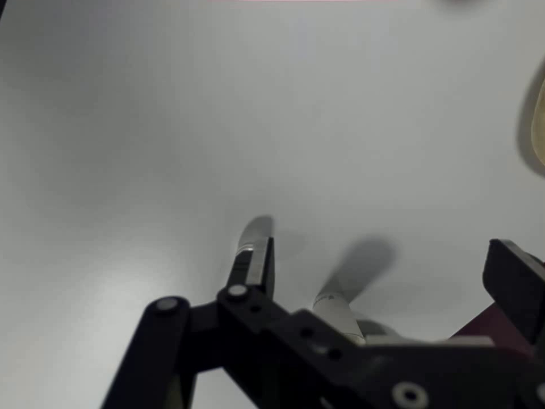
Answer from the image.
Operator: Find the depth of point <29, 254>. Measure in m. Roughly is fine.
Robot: Measured from the camera, point <29, 254> is 0.51 metres away.
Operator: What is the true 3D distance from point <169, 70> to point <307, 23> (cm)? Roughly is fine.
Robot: Point <169, 70> and point <307, 23> are 15 centimetres apart.
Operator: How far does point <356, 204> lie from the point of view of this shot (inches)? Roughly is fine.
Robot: In this image, the depth of point <356, 204> is roughly 20 inches.
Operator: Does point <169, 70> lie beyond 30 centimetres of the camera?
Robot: Yes.
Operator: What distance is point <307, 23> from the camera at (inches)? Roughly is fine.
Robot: In this image, the depth of point <307, 23> is roughly 15 inches.
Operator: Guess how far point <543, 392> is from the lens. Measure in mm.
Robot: In camera coordinates, point <543, 392> has a depth of 66 millimetres.
